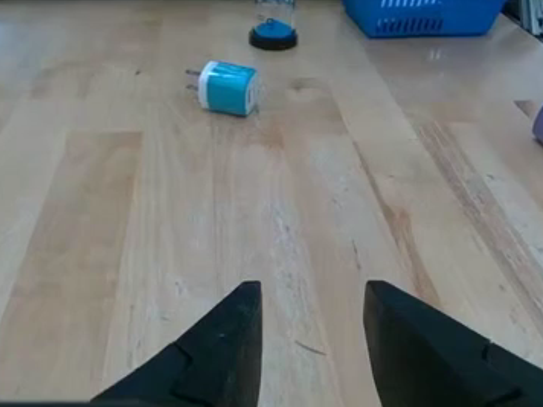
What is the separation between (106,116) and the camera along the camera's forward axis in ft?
1.134

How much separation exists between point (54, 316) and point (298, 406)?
0.366 feet

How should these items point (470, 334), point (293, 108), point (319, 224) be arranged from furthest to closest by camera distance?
1. point (293, 108)
2. point (319, 224)
3. point (470, 334)

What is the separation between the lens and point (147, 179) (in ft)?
0.959

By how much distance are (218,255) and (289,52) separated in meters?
0.258

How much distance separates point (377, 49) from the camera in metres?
0.457

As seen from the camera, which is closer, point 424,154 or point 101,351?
point 101,351

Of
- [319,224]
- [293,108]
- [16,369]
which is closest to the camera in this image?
[16,369]

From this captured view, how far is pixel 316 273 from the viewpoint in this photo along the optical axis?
0.239 meters

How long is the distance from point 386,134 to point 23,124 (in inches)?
9.78

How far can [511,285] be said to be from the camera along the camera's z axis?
238 mm

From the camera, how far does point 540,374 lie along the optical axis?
66mm

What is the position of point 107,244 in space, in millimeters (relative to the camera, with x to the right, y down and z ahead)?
(-83, 21, 248)

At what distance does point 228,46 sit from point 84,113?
0.521 ft

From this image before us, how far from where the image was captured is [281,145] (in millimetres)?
327

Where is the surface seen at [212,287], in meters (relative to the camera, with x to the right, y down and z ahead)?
(-0.027, 0.039, 0.230)

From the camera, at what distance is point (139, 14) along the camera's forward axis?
503mm

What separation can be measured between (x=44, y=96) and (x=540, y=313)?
13.66 inches

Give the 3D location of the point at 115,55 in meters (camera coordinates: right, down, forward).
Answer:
(-0.135, -0.128, 0.426)

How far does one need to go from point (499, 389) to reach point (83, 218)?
239mm

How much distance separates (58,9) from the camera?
504mm

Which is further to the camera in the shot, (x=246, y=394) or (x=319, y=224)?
(x=319, y=224)

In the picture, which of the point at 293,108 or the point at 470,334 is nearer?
the point at 470,334
